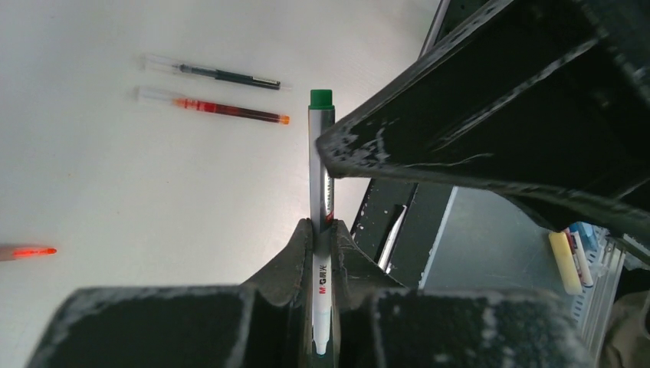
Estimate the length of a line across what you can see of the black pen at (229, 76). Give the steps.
Actual span ≈ 13.7 cm
Endpoints: (145, 60), (285, 87)
Span in the image = √((285 − 145)² + (87 − 60)²) = 143 px
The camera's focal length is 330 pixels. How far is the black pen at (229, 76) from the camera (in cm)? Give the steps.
Distance from the camera = focal length × actual span / span in the image = 330 × 13.7 / 143 = 31.6 cm
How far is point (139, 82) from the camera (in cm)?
30.3
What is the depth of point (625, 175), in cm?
9.2
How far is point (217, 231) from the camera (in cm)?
33.5
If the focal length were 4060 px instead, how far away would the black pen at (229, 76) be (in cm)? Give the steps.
Distance from the camera = focal length × actual span / span in the image = 4060 × 13.7 / 143 = 389.0 cm
